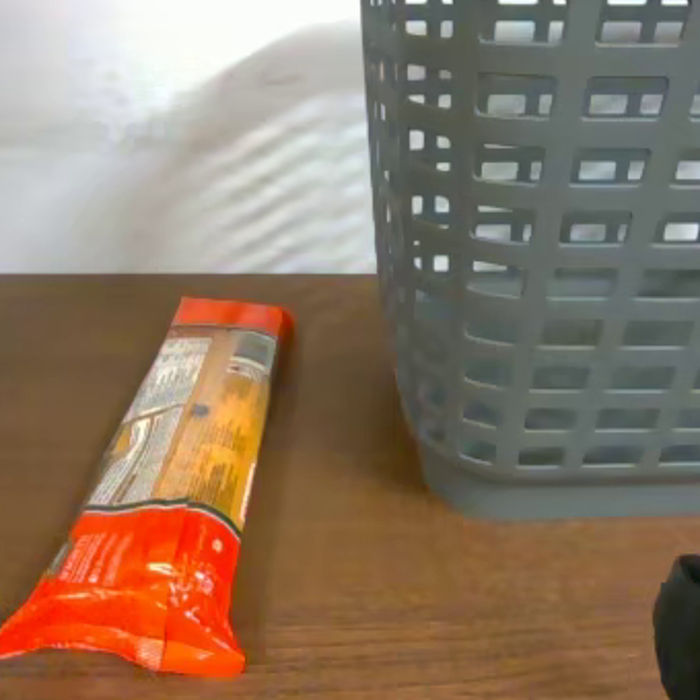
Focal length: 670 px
jaw tip to the orange packet at (132, 593) distance (mm): 194
